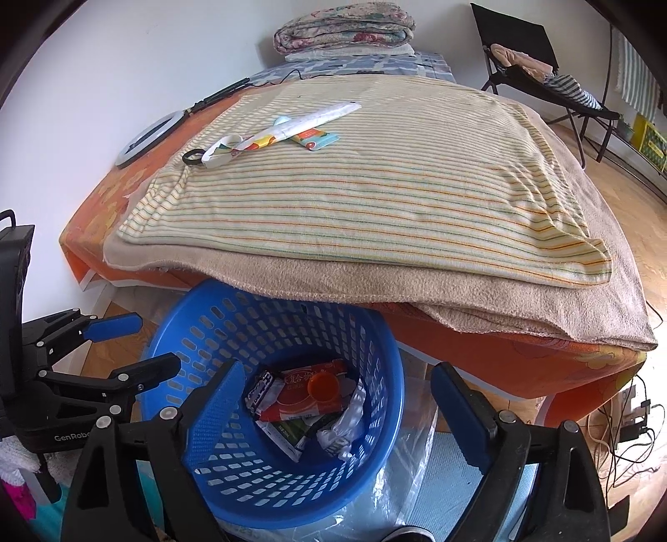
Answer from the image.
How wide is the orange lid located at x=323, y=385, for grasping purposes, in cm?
4.6 centimetres
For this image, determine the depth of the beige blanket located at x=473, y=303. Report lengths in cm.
13.8 centimetres
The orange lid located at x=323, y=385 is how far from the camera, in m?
0.357 metres
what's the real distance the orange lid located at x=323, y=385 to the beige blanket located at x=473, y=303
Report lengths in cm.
27.5 centimetres
